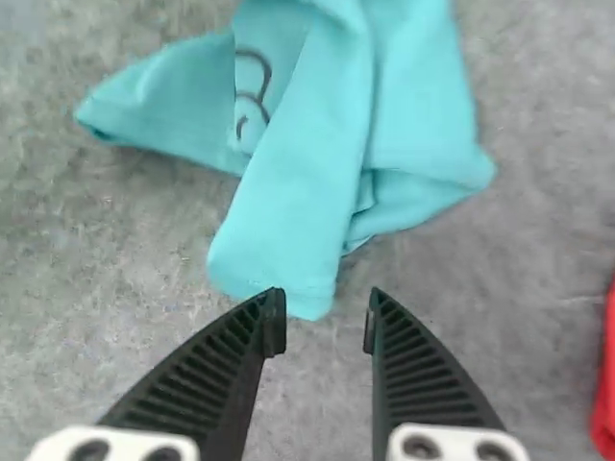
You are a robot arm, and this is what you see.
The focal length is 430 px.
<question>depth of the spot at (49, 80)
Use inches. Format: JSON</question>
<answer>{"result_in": 8.3}</answer>
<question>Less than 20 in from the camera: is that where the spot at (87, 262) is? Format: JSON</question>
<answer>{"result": true}</answer>
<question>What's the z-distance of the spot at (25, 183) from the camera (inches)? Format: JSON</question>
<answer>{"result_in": 8.2}</answer>
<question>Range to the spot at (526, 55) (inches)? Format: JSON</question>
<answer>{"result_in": 9.5}</answer>
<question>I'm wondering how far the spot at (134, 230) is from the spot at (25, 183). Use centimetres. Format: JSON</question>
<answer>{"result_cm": 5.5}</answer>
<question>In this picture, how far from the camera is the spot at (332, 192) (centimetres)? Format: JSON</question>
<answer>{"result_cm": 18.7}</answer>
